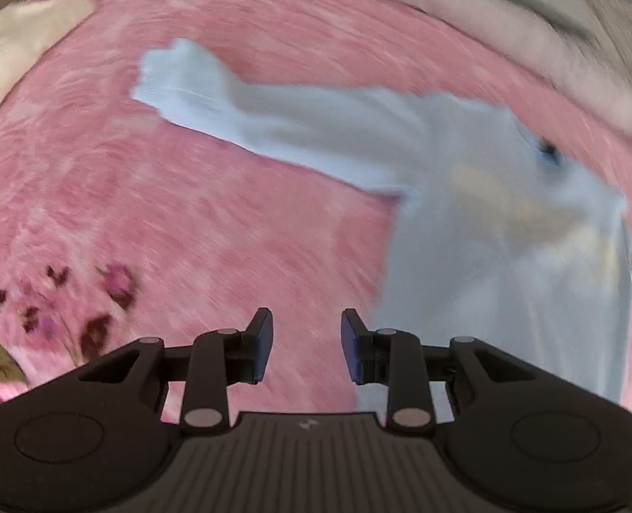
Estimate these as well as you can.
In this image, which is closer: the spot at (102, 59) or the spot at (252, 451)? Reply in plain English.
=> Of the spot at (102, 59) and the spot at (252, 451), the camera is closer to the spot at (252, 451).
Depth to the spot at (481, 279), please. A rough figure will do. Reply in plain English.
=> The spot at (481, 279) is at a depth of 39 centimeters.
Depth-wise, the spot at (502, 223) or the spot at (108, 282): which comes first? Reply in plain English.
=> Out of the spot at (502, 223) and the spot at (108, 282), closest to the camera is the spot at (108, 282).
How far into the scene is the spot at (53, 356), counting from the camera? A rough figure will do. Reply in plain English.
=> The depth of the spot at (53, 356) is 28 centimeters.
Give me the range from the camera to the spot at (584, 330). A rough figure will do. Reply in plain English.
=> The camera sees the spot at (584, 330) at a depth of 39 centimeters.
